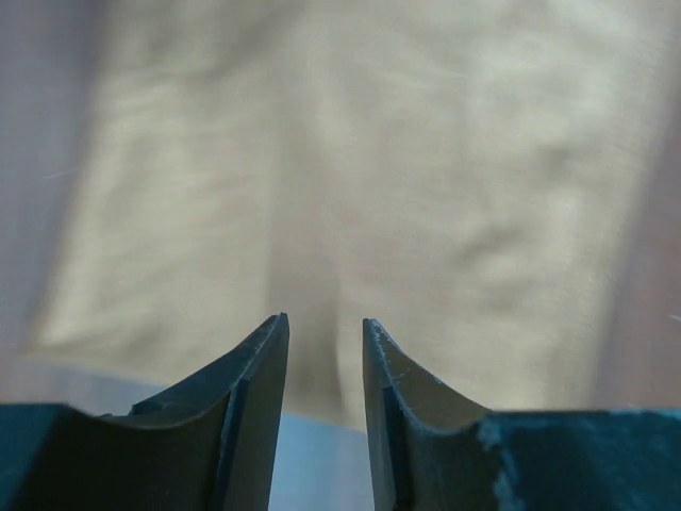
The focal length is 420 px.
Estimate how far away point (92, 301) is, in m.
0.185
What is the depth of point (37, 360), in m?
0.185
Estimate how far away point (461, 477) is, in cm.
3.6
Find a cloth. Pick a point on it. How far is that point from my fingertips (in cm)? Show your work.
Where the fingertips would meet: pixel (324, 327), depth ≈ 14.8 cm
Cloth: pixel (427, 167), depth ≈ 18.9 cm
Ahead = object depth - fingertip depth = 18.9 - 14.8 = 4.1 cm
Right of the fingertips ≈ 4.5 cm
Down from the fingertips ≈ -6.6 cm
Straight-line distance = √(ahead² + right² + down²) = √(4.1² + 4.5² + (-6.6)²) = 9.0 cm
